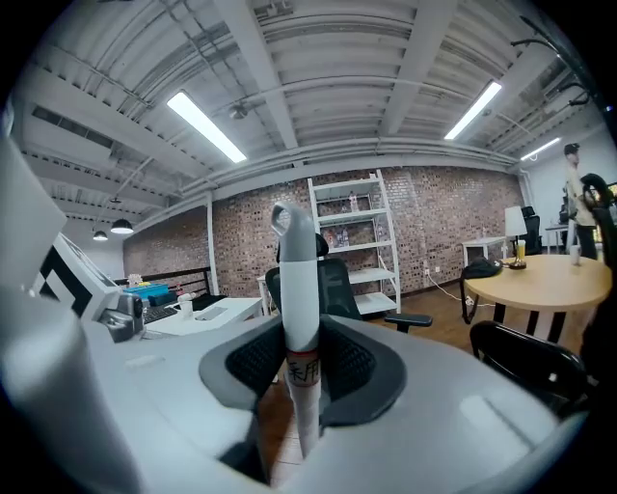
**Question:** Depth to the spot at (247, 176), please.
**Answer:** 257.5 centimetres.

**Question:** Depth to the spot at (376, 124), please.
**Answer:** 192.5 centimetres.

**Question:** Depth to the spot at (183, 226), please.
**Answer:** 286.1 centimetres.

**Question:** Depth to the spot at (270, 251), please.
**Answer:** 251.5 centimetres.

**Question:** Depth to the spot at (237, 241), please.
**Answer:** 262.3 centimetres.

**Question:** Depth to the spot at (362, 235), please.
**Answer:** 230.4 centimetres.

